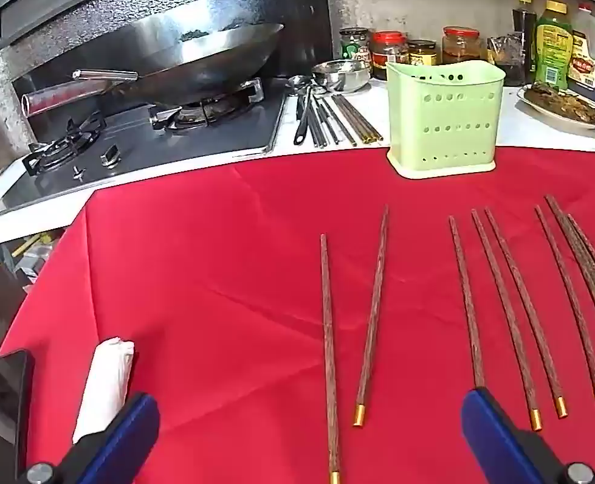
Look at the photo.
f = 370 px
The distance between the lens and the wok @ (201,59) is 0.545 m.
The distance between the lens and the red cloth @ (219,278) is 0.373 m.
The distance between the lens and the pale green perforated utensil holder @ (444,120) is 0.413 m.
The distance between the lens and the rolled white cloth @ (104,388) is 0.255 m.
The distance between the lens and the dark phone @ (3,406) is 0.266 m.
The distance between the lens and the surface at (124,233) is 0.470 m.
